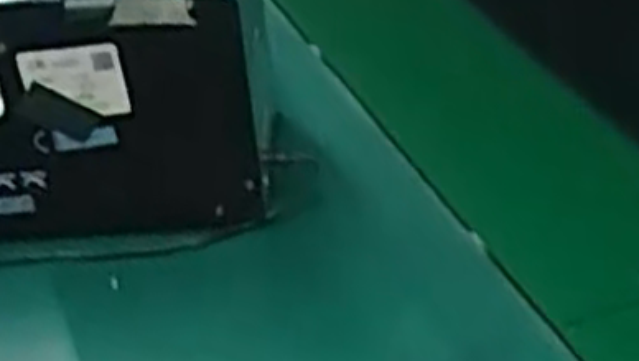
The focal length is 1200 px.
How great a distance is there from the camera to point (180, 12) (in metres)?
0.596

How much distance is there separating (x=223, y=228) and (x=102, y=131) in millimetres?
89

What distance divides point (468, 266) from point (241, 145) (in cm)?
13.8

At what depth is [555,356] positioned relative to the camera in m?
0.584

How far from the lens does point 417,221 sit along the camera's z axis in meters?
0.679

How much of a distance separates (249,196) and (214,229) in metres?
0.028

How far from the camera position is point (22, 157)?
0.651 meters

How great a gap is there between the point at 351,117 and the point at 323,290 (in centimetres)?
14.7

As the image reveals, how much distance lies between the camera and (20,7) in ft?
1.967

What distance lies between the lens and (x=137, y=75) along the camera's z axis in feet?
2.063

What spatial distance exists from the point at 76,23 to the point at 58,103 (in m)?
0.047

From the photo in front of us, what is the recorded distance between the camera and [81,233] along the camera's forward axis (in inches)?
26.68

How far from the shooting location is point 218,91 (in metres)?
0.630

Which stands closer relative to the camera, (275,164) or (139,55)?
(139,55)

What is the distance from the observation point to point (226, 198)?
0.667m

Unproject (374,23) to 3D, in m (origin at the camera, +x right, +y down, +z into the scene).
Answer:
(0.050, -0.142, 1.079)

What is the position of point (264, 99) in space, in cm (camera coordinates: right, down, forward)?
(-3.5, -5.1, 76.4)

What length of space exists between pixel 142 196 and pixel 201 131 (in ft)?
0.181

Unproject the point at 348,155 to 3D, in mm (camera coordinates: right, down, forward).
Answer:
(18, -15, 731)
